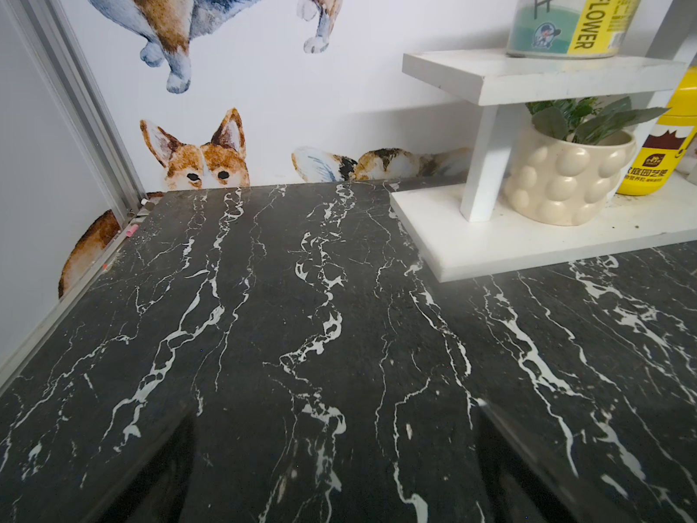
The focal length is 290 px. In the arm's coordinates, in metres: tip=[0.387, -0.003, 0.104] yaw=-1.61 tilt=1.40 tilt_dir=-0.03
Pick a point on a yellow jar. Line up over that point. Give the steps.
Yellow jar: pixel (674, 126)
Where the gripper would land: (343, 515)
Error right in the image ~ 0.350 m
Error up in the image ~ 0.274 m
Image right, in the arm's axes = (cos(yaw), sin(yaw)) = (cos(-1.61), sin(-1.61)) = (-0.039, -0.999)
Image up, in the arm's axes = (-sin(yaw), cos(yaw)) = (0.999, -0.039)
Move = error right * image right + error up * image up = 0.350 * (-0.039, -0.999) + 0.274 * (0.999, -0.039) = (0.260, -0.360) m
Goal = tip + move = (0.387, -0.003) + (0.260, -0.360) = (0.647, -0.363) m
Distance to move = sqrt(0.260**2 + (-0.360)**2) = 0.444 m
Lined up to begin with (within 0.02 m)? 0.444 >= 0.02, so no
